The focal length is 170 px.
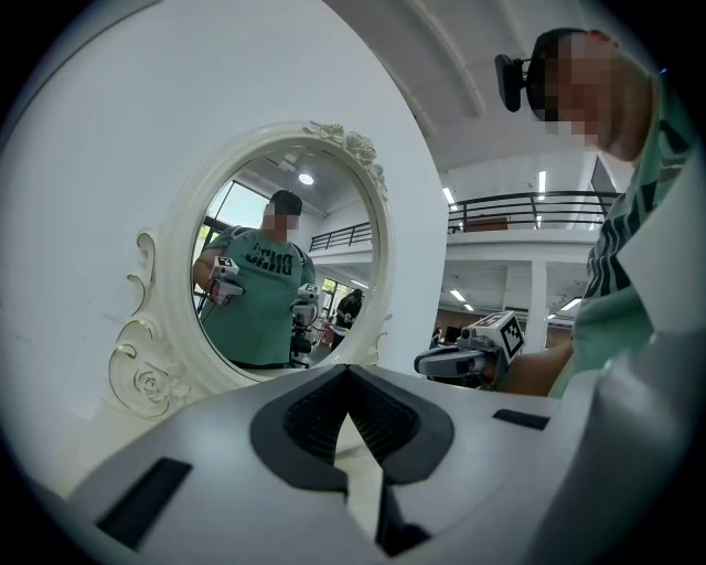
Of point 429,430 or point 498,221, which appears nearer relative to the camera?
point 429,430

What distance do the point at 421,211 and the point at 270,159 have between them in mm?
642

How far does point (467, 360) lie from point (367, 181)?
1.551 feet

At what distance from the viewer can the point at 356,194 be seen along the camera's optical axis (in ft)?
1.532

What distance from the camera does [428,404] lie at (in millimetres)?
52

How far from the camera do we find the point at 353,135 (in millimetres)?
344

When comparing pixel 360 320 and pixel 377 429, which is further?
pixel 360 320

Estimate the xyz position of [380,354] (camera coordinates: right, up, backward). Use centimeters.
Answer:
(9.2, -23.3, -51.2)

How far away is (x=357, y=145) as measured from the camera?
35.9 centimetres

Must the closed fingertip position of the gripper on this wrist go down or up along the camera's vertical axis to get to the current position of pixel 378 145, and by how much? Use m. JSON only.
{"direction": "up", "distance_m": 0.509}

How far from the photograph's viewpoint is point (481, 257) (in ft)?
7.523

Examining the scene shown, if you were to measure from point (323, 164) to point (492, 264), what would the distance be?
3115 mm

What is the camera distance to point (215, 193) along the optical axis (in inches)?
8.19

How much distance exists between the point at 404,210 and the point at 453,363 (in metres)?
0.529

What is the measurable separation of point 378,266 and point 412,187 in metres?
0.402

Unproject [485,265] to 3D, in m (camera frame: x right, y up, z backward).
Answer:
(2.365, 0.311, -2.465)

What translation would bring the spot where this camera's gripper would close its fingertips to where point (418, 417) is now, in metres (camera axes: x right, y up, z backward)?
(0.016, 0.006, 0.063)

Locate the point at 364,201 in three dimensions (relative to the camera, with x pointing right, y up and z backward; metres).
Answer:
(0.040, 0.250, -0.479)

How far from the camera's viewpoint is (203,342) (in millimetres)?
213

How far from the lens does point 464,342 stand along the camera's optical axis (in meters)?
0.250

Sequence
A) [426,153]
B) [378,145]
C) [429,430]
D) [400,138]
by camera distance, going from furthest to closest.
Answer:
[426,153] > [400,138] > [378,145] > [429,430]

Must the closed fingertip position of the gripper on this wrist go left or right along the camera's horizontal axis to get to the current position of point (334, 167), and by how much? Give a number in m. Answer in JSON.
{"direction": "left", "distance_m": 0.053}

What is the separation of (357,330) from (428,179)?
865 mm

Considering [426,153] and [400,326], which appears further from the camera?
[426,153]

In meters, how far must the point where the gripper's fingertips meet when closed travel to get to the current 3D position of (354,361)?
0.358

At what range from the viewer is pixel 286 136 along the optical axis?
0.838ft

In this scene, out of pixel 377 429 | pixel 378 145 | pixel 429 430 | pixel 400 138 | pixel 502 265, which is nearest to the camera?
pixel 429 430
